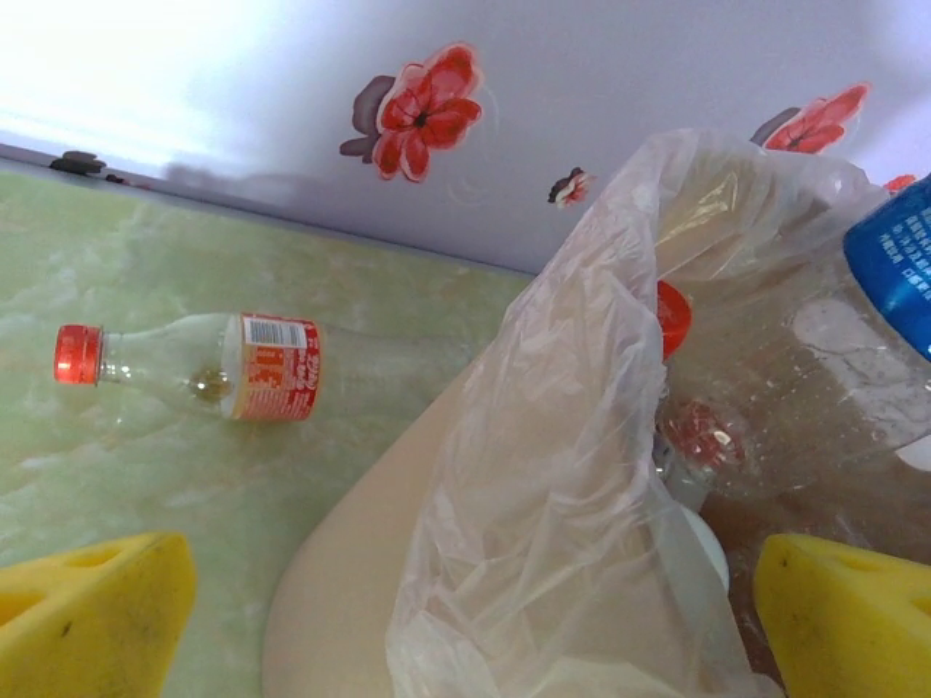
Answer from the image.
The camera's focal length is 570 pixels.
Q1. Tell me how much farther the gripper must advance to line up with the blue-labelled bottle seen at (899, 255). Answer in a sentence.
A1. Along the gripper's pointing direction, the blue-labelled bottle seen at (899, 255) lies ahead of the fingertips by 8cm.

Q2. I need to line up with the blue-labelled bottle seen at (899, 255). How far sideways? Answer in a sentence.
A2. Taken left-right from the claw, the blue-labelled bottle seen at (899, 255) is located 11cm to the right.

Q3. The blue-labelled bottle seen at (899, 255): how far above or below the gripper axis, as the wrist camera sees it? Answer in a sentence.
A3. The gripper's vertical error to the blue-labelled bottle seen at (899, 255), expressed in its own frame, is 2cm up.

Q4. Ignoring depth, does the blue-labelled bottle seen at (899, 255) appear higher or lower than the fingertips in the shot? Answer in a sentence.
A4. The blue-labelled bottle seen at (899, 255) is higher in the shot.

